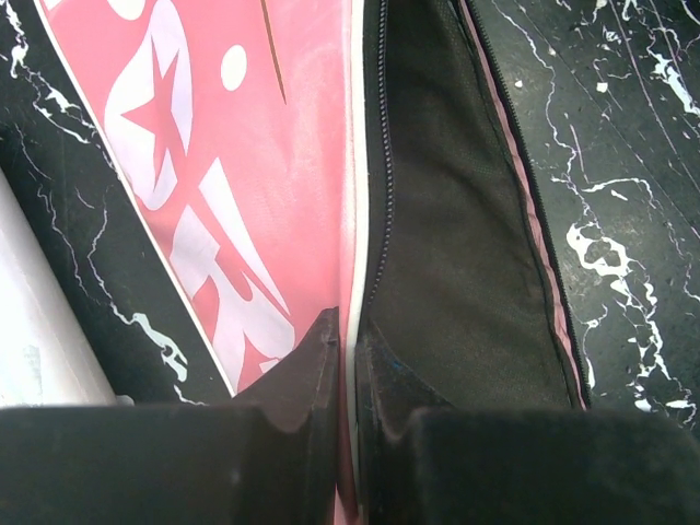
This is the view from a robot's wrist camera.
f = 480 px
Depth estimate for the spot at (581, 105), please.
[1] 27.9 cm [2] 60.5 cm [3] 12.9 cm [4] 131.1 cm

[1]

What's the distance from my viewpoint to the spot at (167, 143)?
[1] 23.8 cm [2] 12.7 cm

[1]

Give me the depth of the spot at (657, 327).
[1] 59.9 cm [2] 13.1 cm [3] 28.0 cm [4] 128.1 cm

[3]

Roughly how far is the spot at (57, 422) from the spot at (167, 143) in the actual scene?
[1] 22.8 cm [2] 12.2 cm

[1]

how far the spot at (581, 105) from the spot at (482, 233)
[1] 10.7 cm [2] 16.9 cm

[1]

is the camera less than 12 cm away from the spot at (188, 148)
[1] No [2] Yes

[1]

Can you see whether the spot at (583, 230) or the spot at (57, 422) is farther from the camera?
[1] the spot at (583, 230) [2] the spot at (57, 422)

[1]

